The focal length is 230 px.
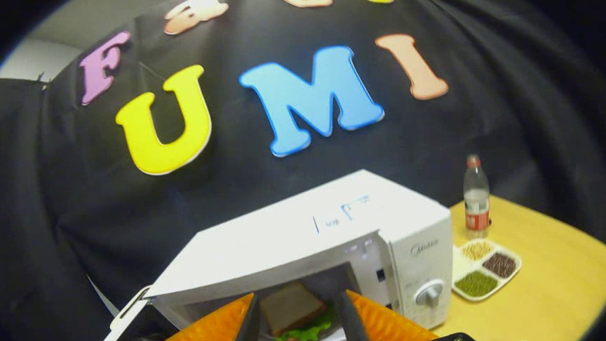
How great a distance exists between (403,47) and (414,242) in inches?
29.34

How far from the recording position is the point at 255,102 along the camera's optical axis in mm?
593

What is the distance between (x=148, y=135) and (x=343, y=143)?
22.28 inches

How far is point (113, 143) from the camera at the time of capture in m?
0.528

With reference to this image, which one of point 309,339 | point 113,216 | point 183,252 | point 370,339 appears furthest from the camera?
point 113,216

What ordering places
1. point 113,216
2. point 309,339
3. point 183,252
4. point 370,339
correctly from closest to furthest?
point 370,339 < point 309,339 < point 183,252 < point 113,216

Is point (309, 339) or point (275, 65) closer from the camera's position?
point (309, 339)

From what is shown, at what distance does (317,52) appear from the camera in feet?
1.980

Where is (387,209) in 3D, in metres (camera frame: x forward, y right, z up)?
(0.275, 0.109, -0.054)

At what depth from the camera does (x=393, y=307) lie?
23.6 cm

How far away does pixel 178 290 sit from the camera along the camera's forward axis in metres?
0.217

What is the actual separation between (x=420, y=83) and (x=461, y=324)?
74.6 centimetres

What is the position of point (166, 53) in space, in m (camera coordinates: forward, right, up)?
(0.542, -0.428, 0.456)

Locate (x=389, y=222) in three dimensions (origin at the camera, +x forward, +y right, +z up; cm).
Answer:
(23.7, 9.9, -6.4)

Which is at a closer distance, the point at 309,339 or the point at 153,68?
the point at 309,339

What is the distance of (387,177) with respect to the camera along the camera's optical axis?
639mm

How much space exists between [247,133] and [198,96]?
192mm

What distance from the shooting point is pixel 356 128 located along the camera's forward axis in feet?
2.054

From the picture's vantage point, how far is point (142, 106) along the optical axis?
539mm

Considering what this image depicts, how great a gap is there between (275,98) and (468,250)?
65.1cm

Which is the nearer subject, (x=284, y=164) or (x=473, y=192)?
(x=473, y=192)

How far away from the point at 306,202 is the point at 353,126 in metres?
0.320

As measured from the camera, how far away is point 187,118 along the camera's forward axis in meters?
0.555
